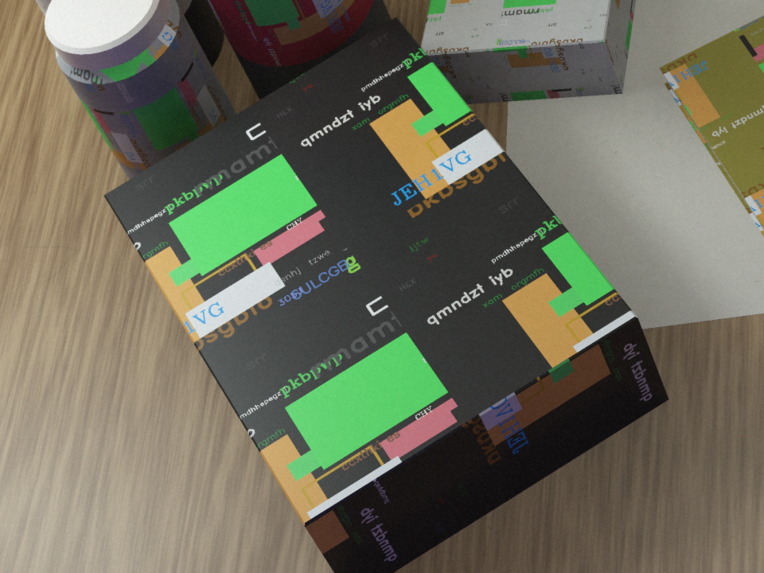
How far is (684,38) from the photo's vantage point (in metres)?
1.134

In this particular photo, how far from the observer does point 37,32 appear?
1.274m

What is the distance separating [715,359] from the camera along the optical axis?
1.023 metres

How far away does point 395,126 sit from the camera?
107.1 centimetres

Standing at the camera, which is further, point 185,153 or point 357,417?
point 185,153

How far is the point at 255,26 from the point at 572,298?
232 mm

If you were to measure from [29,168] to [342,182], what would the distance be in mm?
223

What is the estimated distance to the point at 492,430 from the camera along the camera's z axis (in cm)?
97.5

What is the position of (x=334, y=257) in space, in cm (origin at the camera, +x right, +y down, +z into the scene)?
(-2.0, -1.2, 103.7)

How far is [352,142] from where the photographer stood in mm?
1073

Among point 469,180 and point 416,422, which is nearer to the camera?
point 416,422

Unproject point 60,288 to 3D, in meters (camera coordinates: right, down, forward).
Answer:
(-0.154, 0.001, 1.161)

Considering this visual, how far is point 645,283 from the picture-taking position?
1.057 m

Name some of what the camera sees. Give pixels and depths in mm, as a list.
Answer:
- jar (138, 76): 1103 mm

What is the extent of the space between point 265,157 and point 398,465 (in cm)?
18.6

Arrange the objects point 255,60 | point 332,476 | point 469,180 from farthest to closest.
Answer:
point 255,60, point 469,180, point 332,476

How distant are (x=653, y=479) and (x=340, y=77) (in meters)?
0.241

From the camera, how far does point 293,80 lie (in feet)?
3.633
